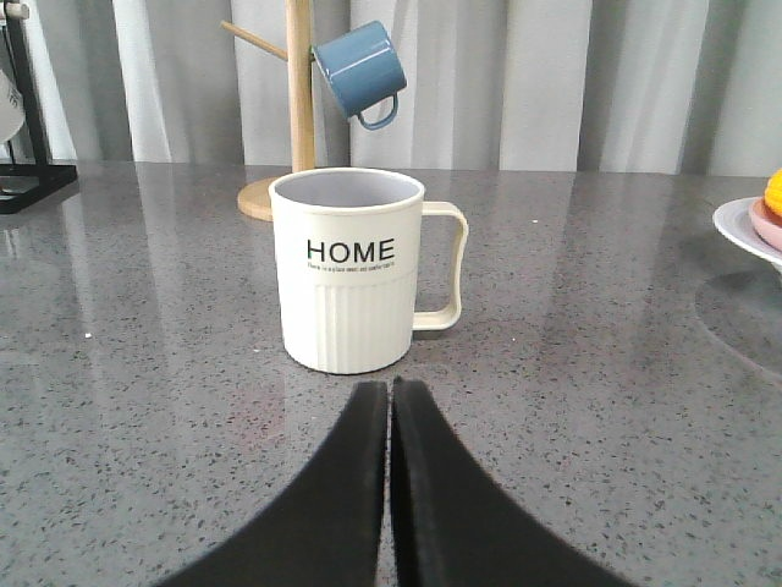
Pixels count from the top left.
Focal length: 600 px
Question: From the fingertips, how far forward (along the gripper axis) is the plate seen at [752, 231]? Report lengths in cm.
Answer: 33.6 cm

Question: State the lateral offset of the plate seen at [752, 231] with respect to the gripper tips. Report lengths in cm.
Answer: right 27.3 cm

